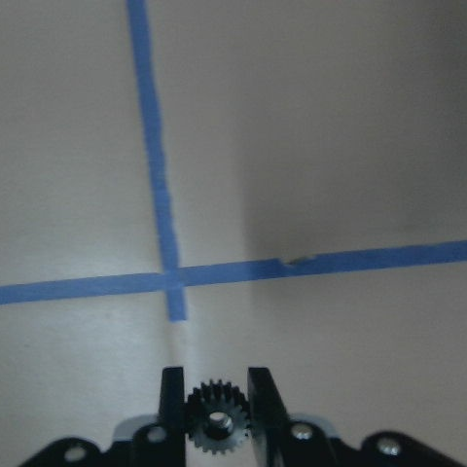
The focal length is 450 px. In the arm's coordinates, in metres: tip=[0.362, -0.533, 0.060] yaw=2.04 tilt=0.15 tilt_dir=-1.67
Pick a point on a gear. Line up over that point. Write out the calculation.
Gear: at (217, 408)
Where the gripper would land: (215, 396)
Error right in the picture ≈ 0.001 m
Error up in the picture ≈ 0.003 m
Picture right, in the arm's axes = (cos(yaw), sin(yaw)) = (cos(2.04), sin(2.04)) = (-0.452, 0.892)
Picture up, in the arm's axes = (-sin(yaw), cos(yaw)) = (-0.892, -0.452)
Move = error right · picture right + error up · picture up = 0.001 · (-0.452, 0.892) + 0.003 · (-0.892, -0.452) = (-0.003, 0.000) m
New position = tip + move = (0.362, -0.533) + (-0.003, 0.000) = (0.359, -0.533) m
Length of the move = √((-0.003)² + 0.000²) = 0.003 m
Lined up before the move (within 0.02 m)? 0.003 < 0.02, so yes
